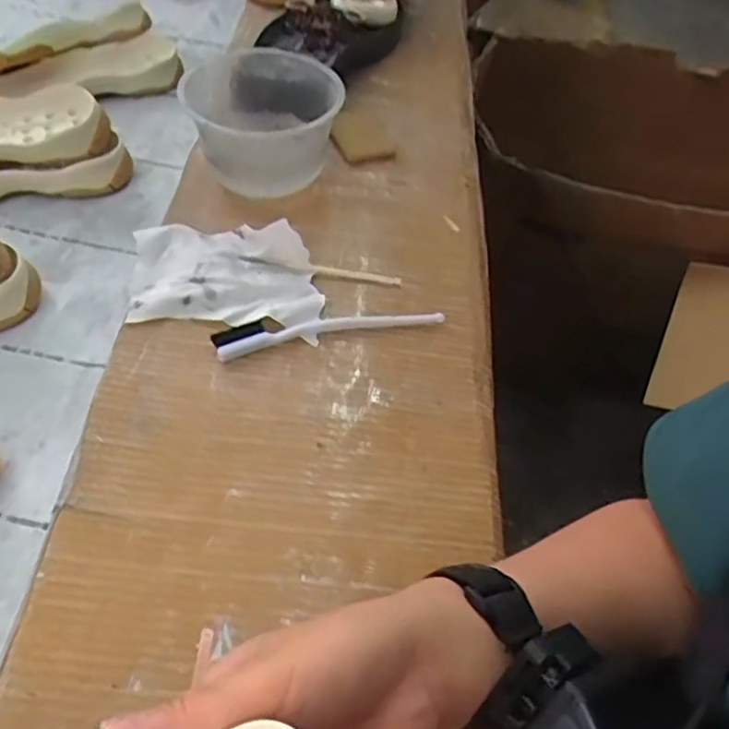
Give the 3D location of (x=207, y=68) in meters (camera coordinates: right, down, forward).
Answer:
(-0.131, -0.246, 0.558)

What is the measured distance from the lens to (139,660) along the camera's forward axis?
0.344m

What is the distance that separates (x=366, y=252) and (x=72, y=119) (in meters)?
0.308

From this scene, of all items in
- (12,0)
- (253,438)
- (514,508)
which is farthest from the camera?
(514,508)

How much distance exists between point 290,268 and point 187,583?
260 mm

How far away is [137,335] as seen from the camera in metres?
0.474

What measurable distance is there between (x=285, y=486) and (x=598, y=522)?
7.25 inches

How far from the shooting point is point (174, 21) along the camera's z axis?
904 mm

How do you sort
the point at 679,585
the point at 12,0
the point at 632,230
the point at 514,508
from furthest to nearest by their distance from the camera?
the point at 514,508 > the point at 632,230 > the point at 12,0 > the point at 679,585

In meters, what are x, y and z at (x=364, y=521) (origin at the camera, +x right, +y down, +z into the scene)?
(0.000, 0.095, 0.405)

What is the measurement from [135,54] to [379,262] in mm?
442

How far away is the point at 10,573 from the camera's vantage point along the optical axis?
39.5 cm

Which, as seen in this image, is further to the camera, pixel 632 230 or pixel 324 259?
pixel 632 230

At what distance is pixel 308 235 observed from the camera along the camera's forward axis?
22.38 inches

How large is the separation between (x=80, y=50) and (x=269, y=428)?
57.4 centimetres

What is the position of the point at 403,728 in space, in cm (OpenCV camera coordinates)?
(1.4, 12.9, 23.8)

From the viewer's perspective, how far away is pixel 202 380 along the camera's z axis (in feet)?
1.503

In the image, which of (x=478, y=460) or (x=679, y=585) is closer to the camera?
(x=679, y=585)

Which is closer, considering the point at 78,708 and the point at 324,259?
the point at 78,708

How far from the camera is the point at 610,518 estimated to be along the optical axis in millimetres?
350

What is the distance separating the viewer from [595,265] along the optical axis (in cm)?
106.2

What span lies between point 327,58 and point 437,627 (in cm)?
62.5

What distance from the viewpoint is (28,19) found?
0.839m
